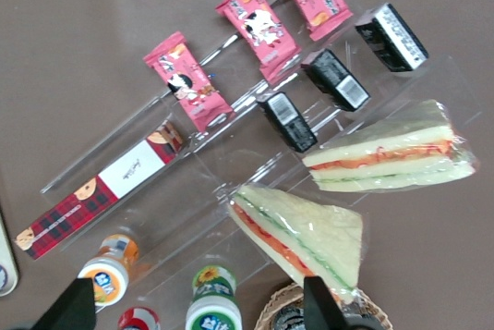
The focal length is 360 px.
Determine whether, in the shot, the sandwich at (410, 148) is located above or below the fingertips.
Above.
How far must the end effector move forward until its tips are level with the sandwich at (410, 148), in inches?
6.1 inches.
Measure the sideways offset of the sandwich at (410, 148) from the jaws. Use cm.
16.7 centimetres to the right.
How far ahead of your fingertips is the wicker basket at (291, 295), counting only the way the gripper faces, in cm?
36.3 centimetres.
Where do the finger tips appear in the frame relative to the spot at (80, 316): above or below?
Above.
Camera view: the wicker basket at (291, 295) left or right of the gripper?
Right.
